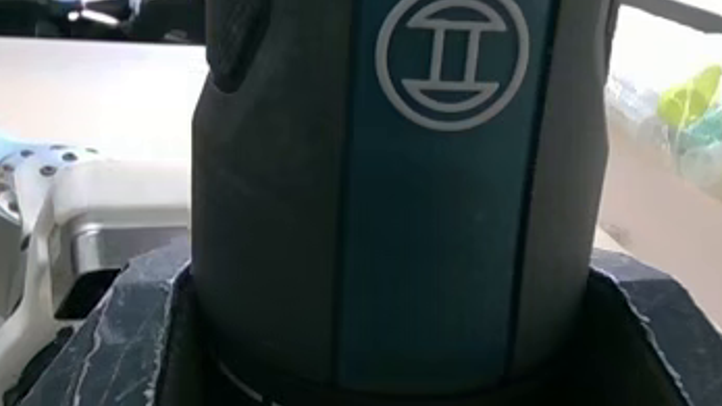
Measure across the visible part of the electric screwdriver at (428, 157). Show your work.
Physical size ~ 3.5 cm
Edges: (193, 149), (605, 164)
Size in the image = sqrt((605 - 193)**2 + (164 - 149)**2) = 412 px
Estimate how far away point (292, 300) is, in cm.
6.8
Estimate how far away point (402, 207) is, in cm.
6.4
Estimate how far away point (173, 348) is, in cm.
6.9
